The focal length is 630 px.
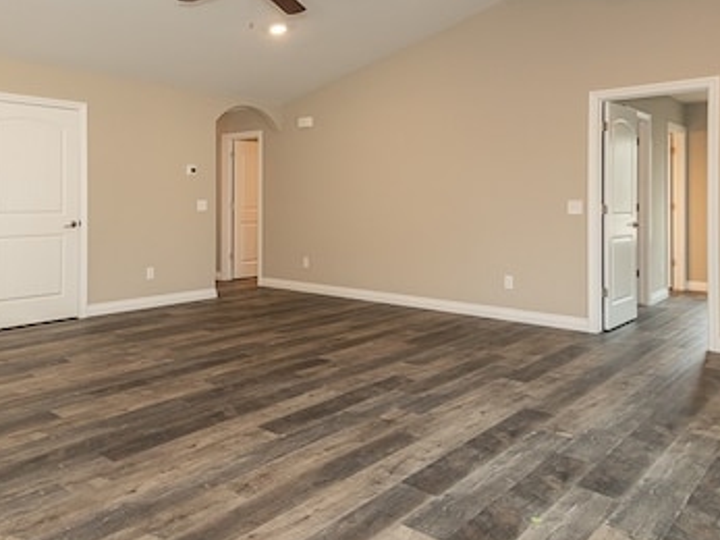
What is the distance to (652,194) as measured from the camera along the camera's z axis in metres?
7.19

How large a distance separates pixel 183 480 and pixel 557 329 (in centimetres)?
395

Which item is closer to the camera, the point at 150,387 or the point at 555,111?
the point at 150,387

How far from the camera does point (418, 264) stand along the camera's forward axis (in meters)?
6.77

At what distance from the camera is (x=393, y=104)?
6.77 metres

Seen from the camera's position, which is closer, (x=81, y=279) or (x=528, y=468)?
(x=528, y=468)

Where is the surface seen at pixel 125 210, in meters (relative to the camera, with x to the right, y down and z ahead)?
(-2.43, -0.62, 6.35)

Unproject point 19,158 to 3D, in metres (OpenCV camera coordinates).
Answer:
(-3.08, -1.01, 5.47)

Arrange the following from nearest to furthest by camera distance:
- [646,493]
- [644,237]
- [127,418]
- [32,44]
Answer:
1. [646,493]
2. [127,418]
3. [32,44]
4. [644,237]

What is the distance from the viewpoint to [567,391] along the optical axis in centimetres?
398

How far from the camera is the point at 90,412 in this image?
351 centimetres

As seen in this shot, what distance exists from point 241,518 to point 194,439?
82cm

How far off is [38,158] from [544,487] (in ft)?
16.7

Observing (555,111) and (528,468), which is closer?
(528,468)

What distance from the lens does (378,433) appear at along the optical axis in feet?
10.7

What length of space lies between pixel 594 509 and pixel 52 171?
5286mm

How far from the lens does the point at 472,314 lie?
6337 millimetres

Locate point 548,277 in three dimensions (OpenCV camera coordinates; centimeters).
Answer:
(173, 5, 584)

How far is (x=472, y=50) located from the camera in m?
6.07

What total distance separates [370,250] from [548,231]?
2.13m

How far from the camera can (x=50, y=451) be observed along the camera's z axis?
2981 mm

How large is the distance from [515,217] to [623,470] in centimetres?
341

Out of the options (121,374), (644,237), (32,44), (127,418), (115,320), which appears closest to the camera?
(127,418)
